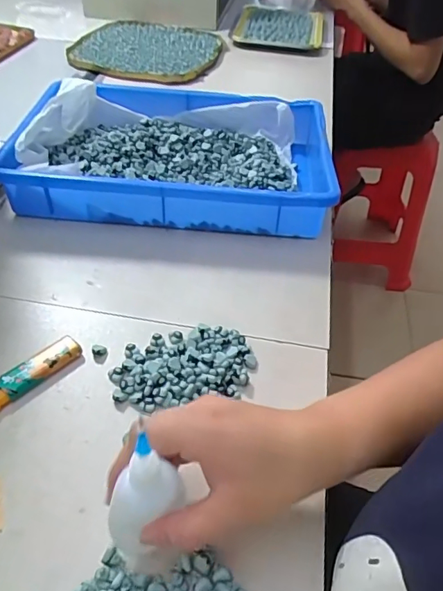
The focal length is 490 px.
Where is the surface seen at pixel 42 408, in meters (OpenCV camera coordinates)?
(-0.137, 0.086, 0.376)

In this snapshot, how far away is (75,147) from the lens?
61.8cm

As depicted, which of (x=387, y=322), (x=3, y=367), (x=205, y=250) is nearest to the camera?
(x=3, y=367)

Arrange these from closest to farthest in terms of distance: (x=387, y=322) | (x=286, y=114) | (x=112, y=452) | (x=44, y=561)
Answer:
1. (x=44, y=561)
2. (x=112, y=452)
3. (x=286, y=114)
4. (x=387, y=322)

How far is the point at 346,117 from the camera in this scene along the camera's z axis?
1.314m

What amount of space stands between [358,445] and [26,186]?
1.345ft

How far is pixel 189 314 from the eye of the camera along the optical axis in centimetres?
45.2

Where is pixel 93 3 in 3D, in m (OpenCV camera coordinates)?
(-0.284, -0.646, 1.083)

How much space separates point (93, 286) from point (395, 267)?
4.449ft

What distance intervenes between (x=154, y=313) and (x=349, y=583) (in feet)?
0.892

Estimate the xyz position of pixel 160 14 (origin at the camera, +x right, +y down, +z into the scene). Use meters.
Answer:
(-0.136, -0.627, 1.090)

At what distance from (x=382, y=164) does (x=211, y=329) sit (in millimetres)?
1171

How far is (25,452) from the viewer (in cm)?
35.0

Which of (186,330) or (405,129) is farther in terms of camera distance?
(405,129)

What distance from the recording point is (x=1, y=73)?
3.334 feet

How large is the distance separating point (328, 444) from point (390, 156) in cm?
127.0

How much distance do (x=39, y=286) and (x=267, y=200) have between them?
0.784ft

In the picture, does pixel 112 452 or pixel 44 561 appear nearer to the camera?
pixel 44 561

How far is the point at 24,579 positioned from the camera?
0.963 ft

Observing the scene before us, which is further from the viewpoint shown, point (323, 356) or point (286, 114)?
point (286, 114)

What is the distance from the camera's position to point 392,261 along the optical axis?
5.280 feet

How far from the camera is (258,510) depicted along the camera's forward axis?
263 mm

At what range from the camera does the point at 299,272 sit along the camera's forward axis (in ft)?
1.672
